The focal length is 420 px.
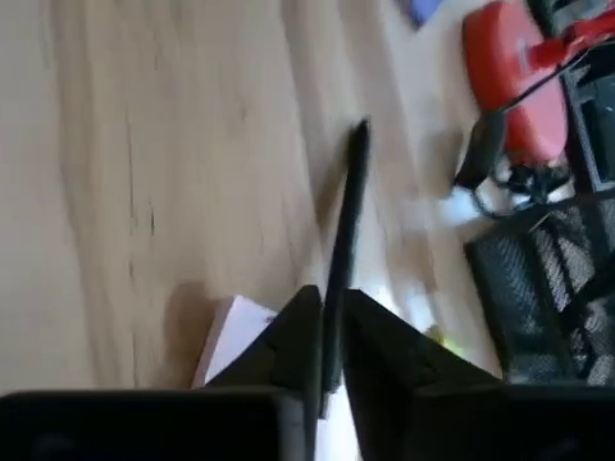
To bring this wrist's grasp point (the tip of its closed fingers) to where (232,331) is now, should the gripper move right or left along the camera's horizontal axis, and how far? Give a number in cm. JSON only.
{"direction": "left", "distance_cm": 3.1}

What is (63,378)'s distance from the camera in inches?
4.20

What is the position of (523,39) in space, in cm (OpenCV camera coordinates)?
(18.2, -16.2, 35.5)

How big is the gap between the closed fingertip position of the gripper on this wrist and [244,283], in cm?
5.2

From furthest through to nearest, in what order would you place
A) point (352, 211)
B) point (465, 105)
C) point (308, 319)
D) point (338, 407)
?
point (465, 105) > point (352, 211) > point (338, 407) > point (308, 319)

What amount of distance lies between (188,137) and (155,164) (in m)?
0.018

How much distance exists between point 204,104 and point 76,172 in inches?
2.17

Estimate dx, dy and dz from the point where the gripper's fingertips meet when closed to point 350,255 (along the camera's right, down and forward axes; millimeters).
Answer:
(11, -8, 67)

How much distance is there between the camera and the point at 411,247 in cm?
22.9

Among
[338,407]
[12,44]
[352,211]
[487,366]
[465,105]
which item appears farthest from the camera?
[465,105]

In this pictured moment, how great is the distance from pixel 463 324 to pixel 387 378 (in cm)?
19.9

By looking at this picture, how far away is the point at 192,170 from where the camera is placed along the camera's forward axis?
0.146 meters

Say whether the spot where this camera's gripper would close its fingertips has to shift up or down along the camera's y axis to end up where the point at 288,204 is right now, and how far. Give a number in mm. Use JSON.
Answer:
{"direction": "up", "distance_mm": 29}

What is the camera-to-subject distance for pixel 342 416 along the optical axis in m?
0.166

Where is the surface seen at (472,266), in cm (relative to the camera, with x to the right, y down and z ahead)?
(10.4, 2.3, 26.8)

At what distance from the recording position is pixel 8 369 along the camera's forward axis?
99 mm

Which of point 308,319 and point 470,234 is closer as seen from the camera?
point 308,319

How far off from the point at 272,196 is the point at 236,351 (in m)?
0.065

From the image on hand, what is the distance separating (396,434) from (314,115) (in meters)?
0.157

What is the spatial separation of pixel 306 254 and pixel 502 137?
0.176 meters

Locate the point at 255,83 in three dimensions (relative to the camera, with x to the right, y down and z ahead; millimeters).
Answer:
(-22, -62, 175)

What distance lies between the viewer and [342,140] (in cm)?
20.8

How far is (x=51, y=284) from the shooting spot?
0.358 feet

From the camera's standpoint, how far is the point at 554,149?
365 mm

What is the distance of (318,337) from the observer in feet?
0.261

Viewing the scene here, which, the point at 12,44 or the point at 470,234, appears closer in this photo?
the point at 12,44

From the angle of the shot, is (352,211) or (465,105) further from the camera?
(465,105)
